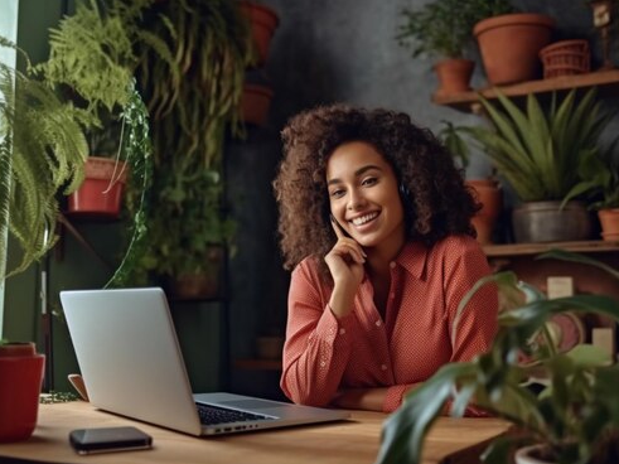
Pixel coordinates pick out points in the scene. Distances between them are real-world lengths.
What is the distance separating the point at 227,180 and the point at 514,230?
1182 mm

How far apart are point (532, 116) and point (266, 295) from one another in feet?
4.48

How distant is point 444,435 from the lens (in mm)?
1072

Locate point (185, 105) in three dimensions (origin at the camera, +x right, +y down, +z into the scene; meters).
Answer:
(-0.42, -0.43, 2.63)

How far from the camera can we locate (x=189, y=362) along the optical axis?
2.94 m

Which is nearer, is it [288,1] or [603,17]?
[603,17]

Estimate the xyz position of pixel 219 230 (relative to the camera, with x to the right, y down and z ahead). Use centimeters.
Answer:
(-31, -1, 268)

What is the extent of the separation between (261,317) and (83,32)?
160 centimetres

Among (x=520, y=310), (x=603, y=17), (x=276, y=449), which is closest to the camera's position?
(x=520, y=310)

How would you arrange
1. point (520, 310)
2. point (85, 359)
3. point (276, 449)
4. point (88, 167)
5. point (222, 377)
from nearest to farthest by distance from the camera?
point (520, 310) < point (276, 449) < point (85, 359) < point (88, 167) < point (222, 377)

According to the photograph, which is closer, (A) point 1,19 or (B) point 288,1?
(A) point 1,19

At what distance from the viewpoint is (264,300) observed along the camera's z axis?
3.33 metres

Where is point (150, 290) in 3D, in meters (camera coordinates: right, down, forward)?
(-0.21, 0.08, 1.00)

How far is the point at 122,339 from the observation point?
44.4 inches

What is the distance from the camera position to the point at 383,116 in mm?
2076

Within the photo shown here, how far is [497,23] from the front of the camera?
2757 mm

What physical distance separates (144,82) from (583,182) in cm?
152

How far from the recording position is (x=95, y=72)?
2044mm

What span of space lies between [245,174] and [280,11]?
78 centimetres

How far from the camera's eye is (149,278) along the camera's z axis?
2.73 meters

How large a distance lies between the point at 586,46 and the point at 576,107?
0.22m

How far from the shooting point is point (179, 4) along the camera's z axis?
2578 millimetres

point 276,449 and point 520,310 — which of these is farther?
point 276,449
